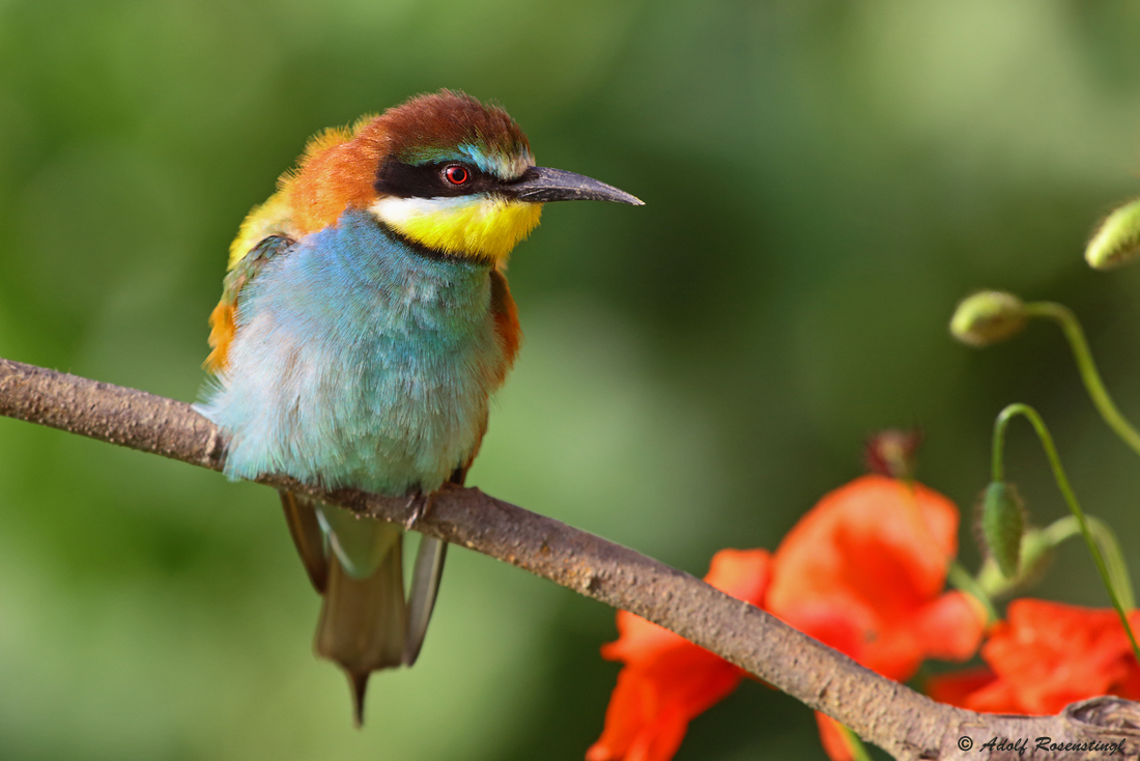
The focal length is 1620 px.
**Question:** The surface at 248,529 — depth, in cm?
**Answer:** 54.6 cm.

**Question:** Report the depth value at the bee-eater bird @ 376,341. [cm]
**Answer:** 47.1 cm.

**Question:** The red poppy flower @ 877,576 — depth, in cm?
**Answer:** 41.1 cm.

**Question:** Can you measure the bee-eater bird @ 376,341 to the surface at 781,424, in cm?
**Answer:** 16.2 cm.

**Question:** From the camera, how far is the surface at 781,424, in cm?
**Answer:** 56.4 cm.

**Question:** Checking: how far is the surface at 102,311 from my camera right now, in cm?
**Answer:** 56.3 cm.

